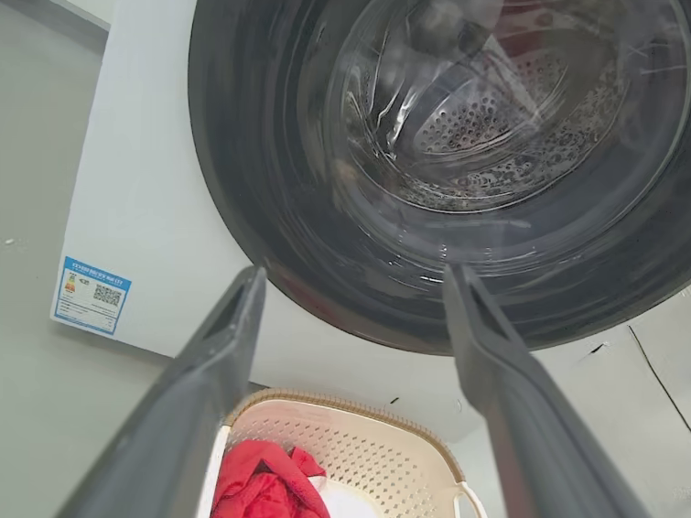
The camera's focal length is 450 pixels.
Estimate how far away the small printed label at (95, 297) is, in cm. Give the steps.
Physical size ≈ 6.9 cm
Endpoints: (60, 286), (122, 307)
Size in pixels = √((122 − 60)² + (307 − 286)²) = 65 px
Depth = focal length × physical size / size in pixels = 450 × 6.9 / 65 = 47.8 cm
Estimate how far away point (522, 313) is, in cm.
44.6
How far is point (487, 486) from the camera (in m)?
0.74
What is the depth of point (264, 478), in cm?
42.6
